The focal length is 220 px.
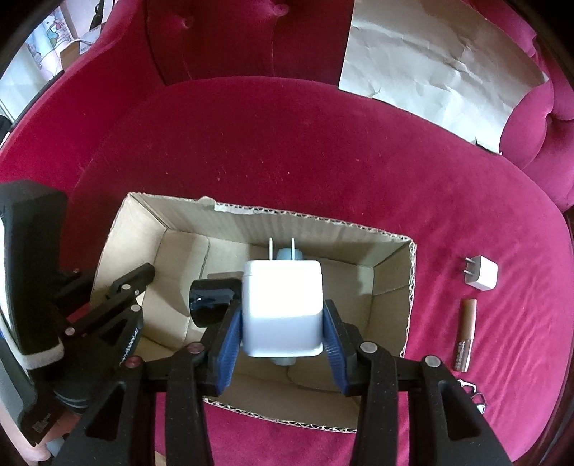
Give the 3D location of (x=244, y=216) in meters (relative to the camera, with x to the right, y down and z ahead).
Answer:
(-0.025, -0.020, 0.137)

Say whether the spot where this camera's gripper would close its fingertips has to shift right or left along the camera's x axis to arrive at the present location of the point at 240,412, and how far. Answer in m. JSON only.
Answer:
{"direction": "left", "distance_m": 0.024}

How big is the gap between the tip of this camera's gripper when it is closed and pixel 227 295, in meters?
0.044

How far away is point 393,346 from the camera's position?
0.365 feet

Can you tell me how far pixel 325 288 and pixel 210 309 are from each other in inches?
3.58

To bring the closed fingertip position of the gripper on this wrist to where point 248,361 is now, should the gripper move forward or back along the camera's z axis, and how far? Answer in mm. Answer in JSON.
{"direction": "forward", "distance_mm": 31}

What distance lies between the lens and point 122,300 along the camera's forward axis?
119mm

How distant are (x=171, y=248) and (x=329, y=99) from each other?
278 mm

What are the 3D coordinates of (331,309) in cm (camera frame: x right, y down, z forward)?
(2.3, 3.0, 10.4)

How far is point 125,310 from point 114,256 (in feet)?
0.162

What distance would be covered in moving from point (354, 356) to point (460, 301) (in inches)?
6.98

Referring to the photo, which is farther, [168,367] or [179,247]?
[179,247]

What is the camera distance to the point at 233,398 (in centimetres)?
10.5

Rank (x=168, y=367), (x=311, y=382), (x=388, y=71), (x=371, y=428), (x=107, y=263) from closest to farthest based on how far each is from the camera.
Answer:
(x=371, y=428), (x=168, y=367), (x=107, y=263), (x=311, y=382), (x=388, y=71)

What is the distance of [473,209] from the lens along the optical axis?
7.56 inches

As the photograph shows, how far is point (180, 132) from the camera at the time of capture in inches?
9.85

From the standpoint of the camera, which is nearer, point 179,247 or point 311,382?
point 311,382

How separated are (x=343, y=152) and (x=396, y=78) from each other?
0.182 metres

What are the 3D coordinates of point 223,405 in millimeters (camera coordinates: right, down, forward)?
(-33, 83, 93)

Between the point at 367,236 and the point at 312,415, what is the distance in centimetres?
11.1

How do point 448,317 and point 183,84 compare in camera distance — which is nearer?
point 448,317

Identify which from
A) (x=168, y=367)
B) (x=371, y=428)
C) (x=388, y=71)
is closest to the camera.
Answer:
(x=371, y=428)

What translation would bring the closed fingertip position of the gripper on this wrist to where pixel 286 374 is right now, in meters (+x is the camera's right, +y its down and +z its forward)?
(0.001, 0.063, 0.026)

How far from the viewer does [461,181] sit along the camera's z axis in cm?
20.4

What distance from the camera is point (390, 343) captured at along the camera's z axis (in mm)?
117

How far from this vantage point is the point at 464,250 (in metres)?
0.180

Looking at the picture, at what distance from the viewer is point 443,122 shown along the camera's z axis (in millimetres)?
234
